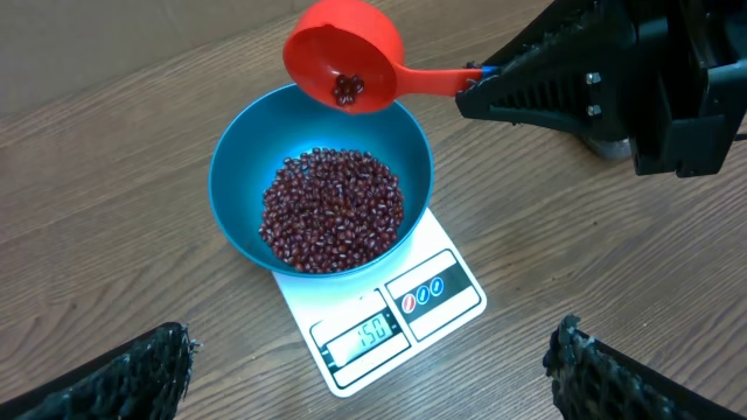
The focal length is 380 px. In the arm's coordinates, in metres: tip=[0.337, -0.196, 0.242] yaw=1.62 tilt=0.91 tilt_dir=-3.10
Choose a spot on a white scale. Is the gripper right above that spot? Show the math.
White scale: at (375, 314)
Where the gripper would land: (371, 378)
Gap right in the picture ≈ 0.003 m
Gap up in the picture ≈ 0.051 m
Picture right, in the arm's axes = (cos(yaw), sin(yaw)) = (cos(1.62), sin(1.62)) = (-0.049, 0.999)
Picture up, in the arm's axes = (-sin(yaw), cos(yaw)) = (-0.999, -0.049)
Move = gap right × picture right + gap up × picture up = 0.003 × (-0.049, 0.999) + 0.051 × (-0.999, -0.049) = (-0.051, 0.000) m
New position = tip + move = (0.337, -0.196) + (-0.051, 0.000) = (0.286, -0.196) m
Distance to move = √((-0.051)² + 0.000²) = 0.051 m
Lined up (within 0.02 m)? 0.051 ≥ 0.02, so no
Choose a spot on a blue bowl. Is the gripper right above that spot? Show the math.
Blue bowl: at (286, 124)
Where the gripper would land: (371, 378)
Gap right in the picture ≈ -0.077 m
Gap up in the picture ≈ 0.205 m
Picture right, in the arm's axes = (cos(yaw), sin(yaw)) = (cos(1.62), sin(1.62)) = (-0.049, 0.999)
Picture up, in the arm's axes = (-sin(yaw), cos(yaw)) = (-0.999, -0.049)
Move = gap right × picture right + gap up × picture up = -0.077 × (-0.049, 0.999) + 0.205 × (-0.999, -0.049) = (-0.201, -0.087) m
New position = tip + move = (0.337, -0.196) + (-0.201, -0.087) = (0.136, -0.283) m
Distance to move = √((-0.201)² + (-0.087)²) = 0.219 m
Lined up (within 0.02 m)? 0.219 ≥ 0.02, so no
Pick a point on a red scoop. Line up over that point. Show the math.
Red scoop: at (343, 41)
Where the gripper would land: (371, 378)
Gap right in the picture ≈ -0.015 m
Gap up in the picture ≈ 0.145 m
Picture right, in the arm's axes = (cos(yaw), sin(yaw)) = (cos(1.62), sin(1.62)) = (-0.049, 0.999)
Picture up, in the arm's axes = (-sin(yaw), cos(yaw)) = (-0.999, -0.049)
Move = gap right × picture right + gap up × picture up = -0.015 × (-0.049, 0.999) + 0.145 × (-0.999, -0.049) = (-0.144, -0.022) m
New position = tip + move = (0.337, -0.196) + (-0.144, -0.022) = (0.193, -0.218) m
Distance to move = √((-0.144)² + (-0.022)²) = 0.146 m
Lined up before moving (within 0.02 m)? 0.146 ≥ 0.02, so no
